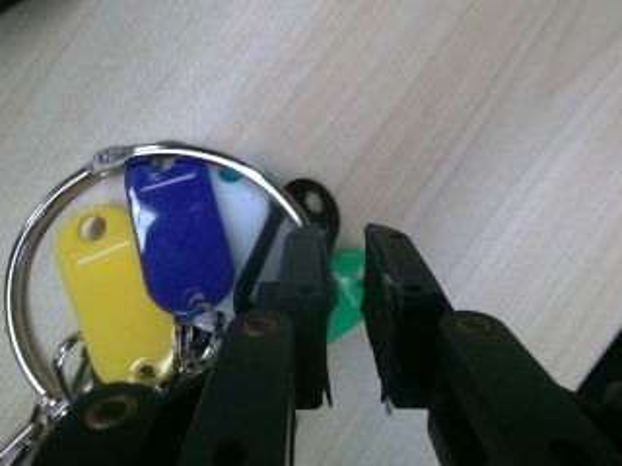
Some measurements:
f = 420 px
Poking the blue tag near <187, 265> so it moves toward the image's vertical centre line: right or left side?
(A) right (B) left
(B) left
To lose sight of the yellow tag near <127, 327> as quickly as possible by panning, which way should the camera go, left or right?
(A) right (B) left
(A) right
